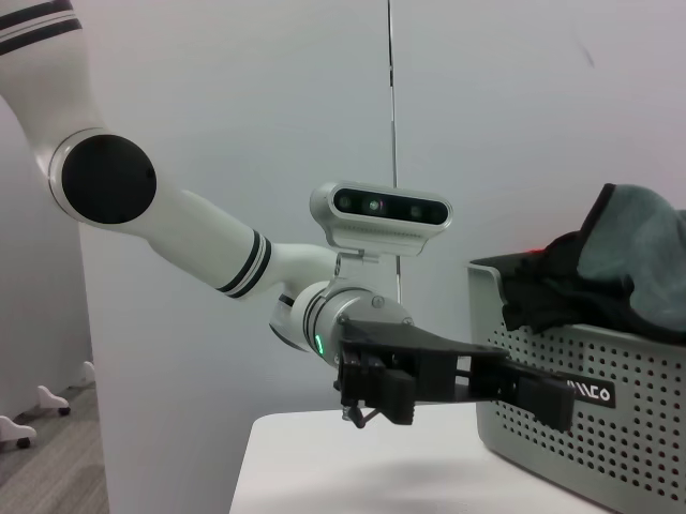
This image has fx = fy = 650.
Q1. Let me know how far beyond the spot at pixel (445, 498) the spot at pixel (137, 284) sits along the viewing direction. I need it in cm. Answer in JSON.
A1. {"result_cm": 24.3}

Q2. Tell me if the spot at pixel (371, 81) is farther away than the spot at pixel (56, 453). Answer in JSON.
A2. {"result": false}

Q3. depth of the spot at pixel (512, 70)
I need it in cm. Answer in JSON.
A3. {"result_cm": 80.3}

Q4. what depth is the spot at pixel (185, 156) at
I need it in cm. Answer in JSON.
A4. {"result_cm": 80.5}

Q5. need distance the spot at pixel (357, 46) to the spot at pixel (137, 284)
I need it in cm. Answer in JSON.
A5. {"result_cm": 40.0}

Q6. What distance separates the spot at pixel (357, 46) from the camera, in cm? Answer in JSON.
A6. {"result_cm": 78.7}

